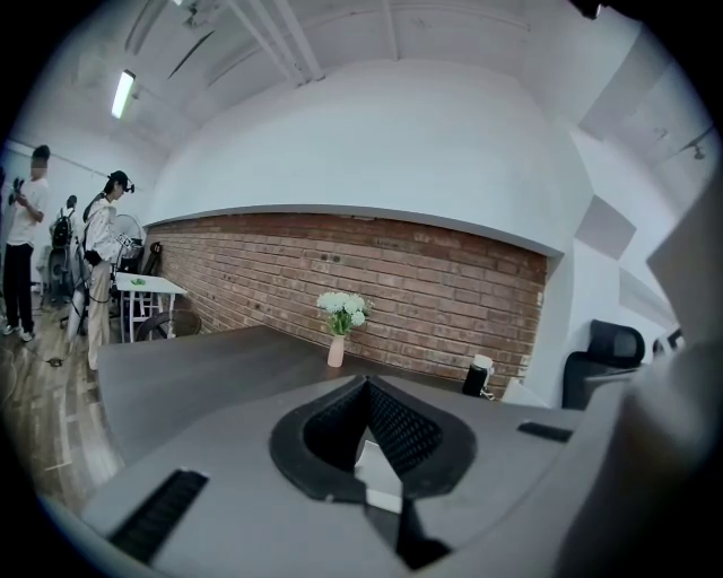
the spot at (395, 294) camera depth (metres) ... 0.77
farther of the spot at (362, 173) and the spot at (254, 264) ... spot at (254, 264)
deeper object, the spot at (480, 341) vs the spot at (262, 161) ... spot at (262, 161)
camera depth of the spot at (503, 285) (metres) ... 0.67
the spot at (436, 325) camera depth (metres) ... 0.73
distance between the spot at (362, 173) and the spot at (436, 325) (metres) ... 0.77
